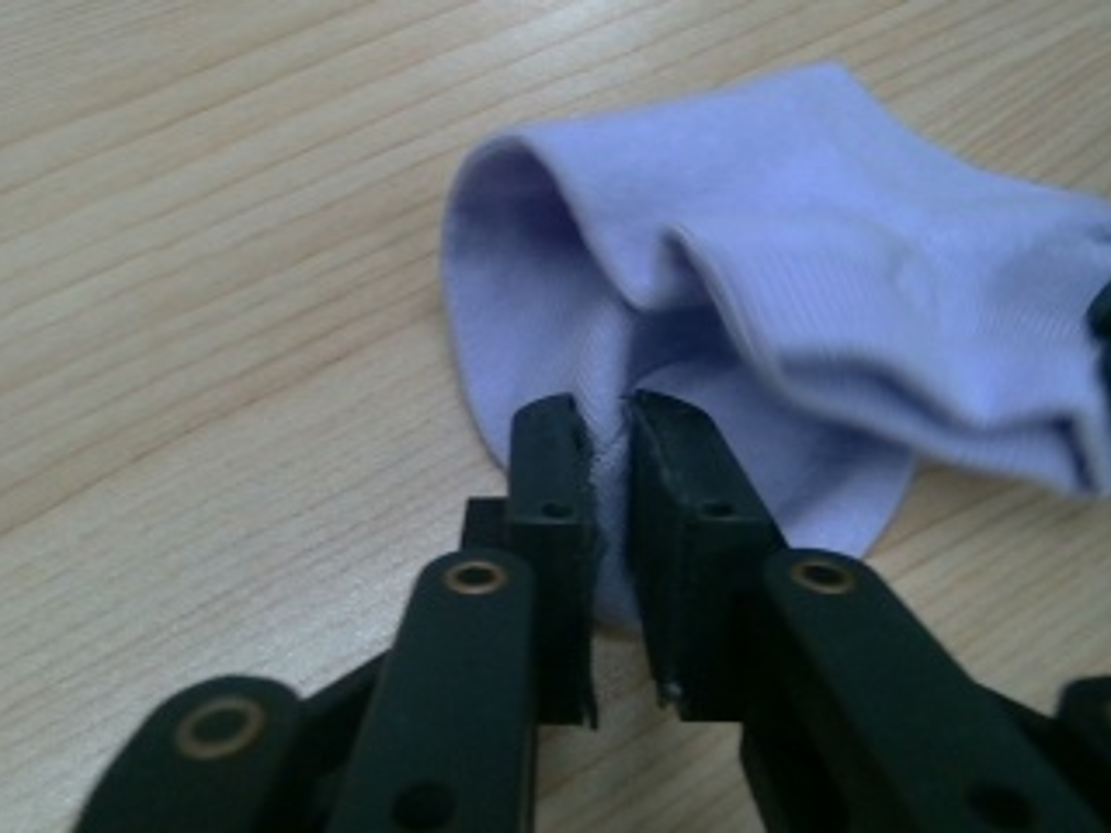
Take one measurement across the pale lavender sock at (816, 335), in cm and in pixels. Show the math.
Physical size ~ 6.4 cm
Opposite edges: (749, 84), (872, 540)
Size in the image = sqrt((872 - 749)**2 + (540 - 84)**2) = 472 px
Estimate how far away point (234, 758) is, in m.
0.055
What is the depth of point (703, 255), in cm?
8.1
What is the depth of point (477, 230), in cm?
10.0
